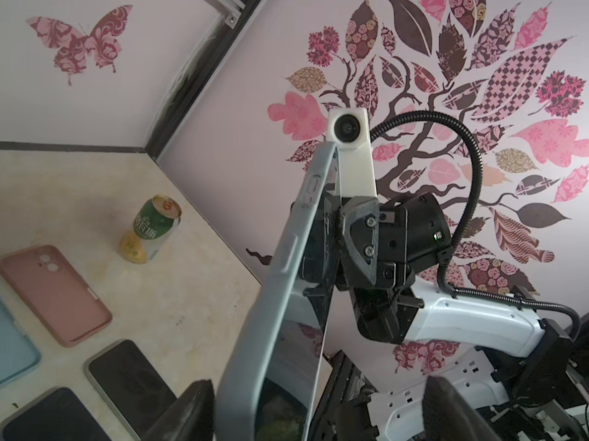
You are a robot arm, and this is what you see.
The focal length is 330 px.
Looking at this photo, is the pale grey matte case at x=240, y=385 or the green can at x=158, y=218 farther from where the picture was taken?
The green can
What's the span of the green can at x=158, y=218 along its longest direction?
13 cm
